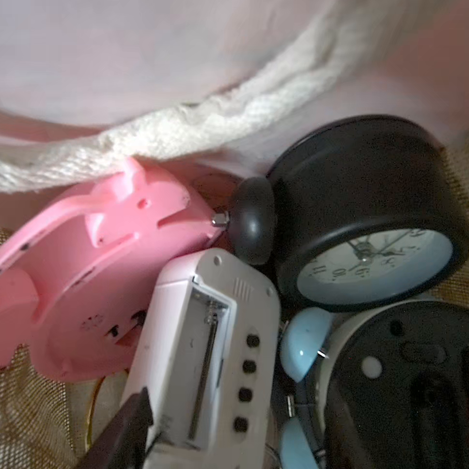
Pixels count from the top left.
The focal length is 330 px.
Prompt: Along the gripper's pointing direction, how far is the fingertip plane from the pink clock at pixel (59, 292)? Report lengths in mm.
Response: 32 mm

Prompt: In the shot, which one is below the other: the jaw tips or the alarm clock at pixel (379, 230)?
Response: The jaw tips

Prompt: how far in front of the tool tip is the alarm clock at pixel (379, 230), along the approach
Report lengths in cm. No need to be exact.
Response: 4 cm

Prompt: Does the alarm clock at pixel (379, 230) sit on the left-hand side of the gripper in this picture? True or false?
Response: False

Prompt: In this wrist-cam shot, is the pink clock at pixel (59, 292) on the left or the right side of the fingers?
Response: Left

